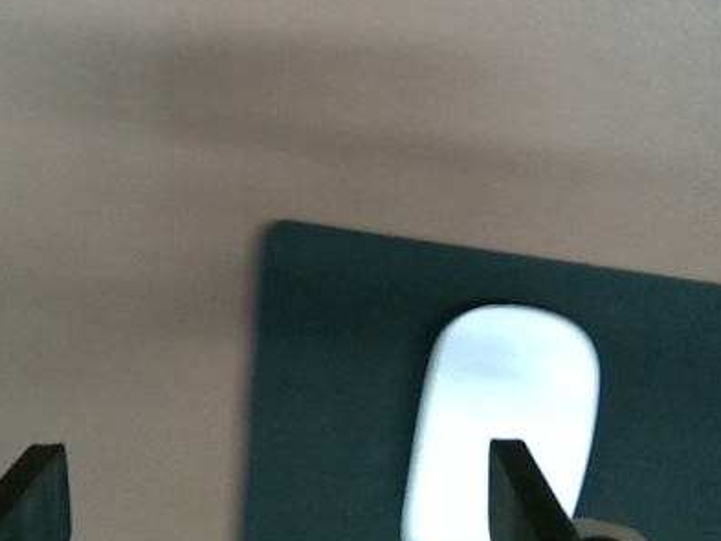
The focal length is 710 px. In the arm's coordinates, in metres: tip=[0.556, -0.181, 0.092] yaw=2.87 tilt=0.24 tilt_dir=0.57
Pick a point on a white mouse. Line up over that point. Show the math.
White mouse: pixel (510, 369)
Going straight down, the gripper lands at: (343, 280)
Offset right in the picture ≈ 0.061 m
Offset up in the picture ≈ -0.030 m
Picture right, in the arm's axes = (cos(yaw), sin(yaw)) = (cos(2.87), sin(2.87)) = (-0.963, 0.268)
Picture up, in the arm's axes = (-sin(yaw), cos(yaw)) = (-0.268, -0.963)
Move = offset right × picture right + offset up × picture up = 0.061 × (-0.963, 0.268) + (-0.030) × (-0.268, -0.963) = (-0.051, 0.045) m
Goal = tip + move = (0.556, -0.181) + (-0.051, 0.045) = (0.505, -0.136) m
Length of the move = √((-0.051)² + 0.045²) = 0.068 m
Lined up already (within 0.02 m)? 0.068 ≥ 0.02, so no
